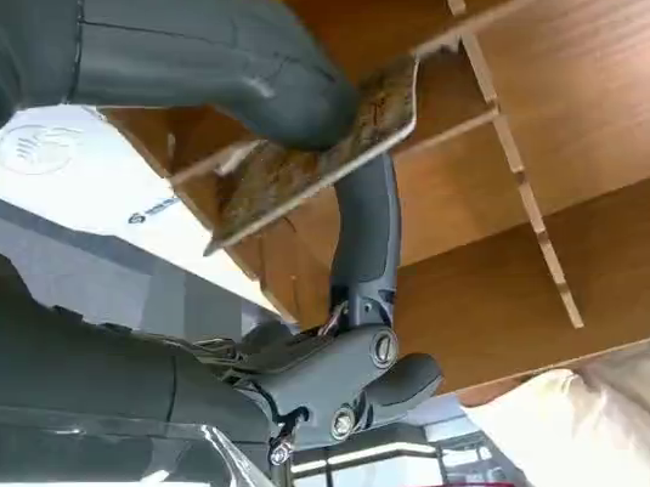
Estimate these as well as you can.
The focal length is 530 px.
### From where this photo was taken, how far away is the spot at pixel [570, 259]? In millimeters, please. Reply in plain English.
The spot at pixel [570, 259] is at a depth of 226mm.

### Give me the depth of the spot at pixel [253, 253]. In millimeters, please. Reply in plain English.
The spot at pixel [253, 253] is at a depth of 197mm.

### Of the spot at pixel [643, 409] and the spot at pixel [323, 244], which is a longer way from the camera? Reply in plain English.
When the spot at pixel [643, 409] and the spot at pixel [323, 244] are compared by camera distance, the farther is the spot at pixel [643, 409].

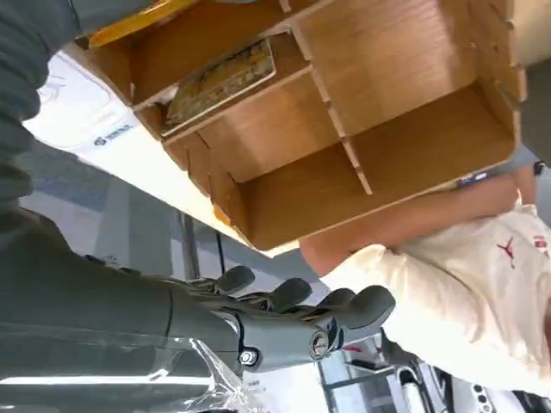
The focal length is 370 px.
### From where this photo was taken, how far away is the spot at pixel [423, 224]? In millimeters, please. Reply in plain English.
The spot at pixel [423, 224] is at a depth of 600mm.

### Give me the depth of the spot at pixel [547, 369]. In millimeters, please. Reply in plain English.
The spot at pixel [547, 369] is at a depth of 554mm.

### Of the spot at pixel [481, 336] and the spot at pixel [219, 47], which is a longer way from the camera? Reply in plain English.
When the spot at pixel [481, 336] and the spot at pixel [219, 47] are compared by camera distance, the farther is the spot at pixel [481, 336].

